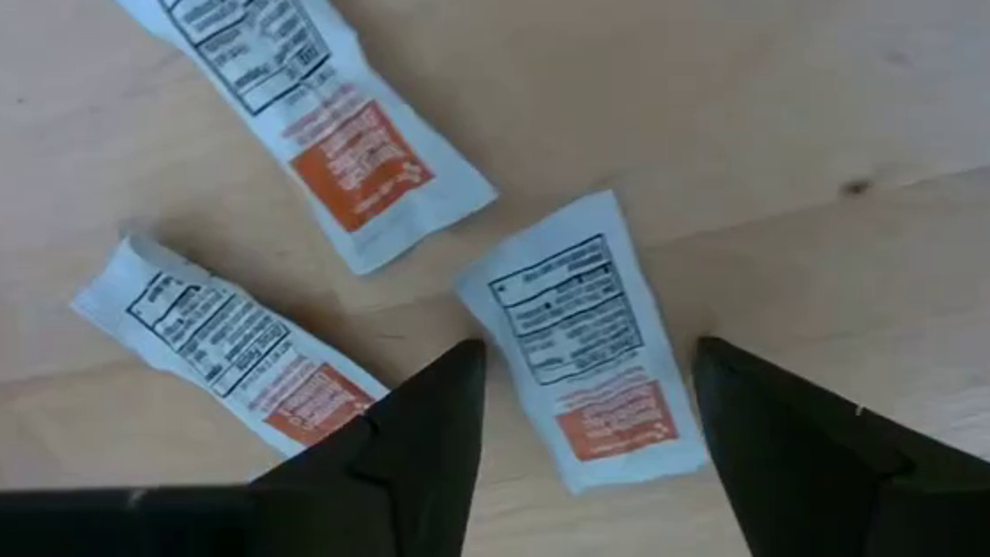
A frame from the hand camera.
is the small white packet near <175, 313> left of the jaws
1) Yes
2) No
1)
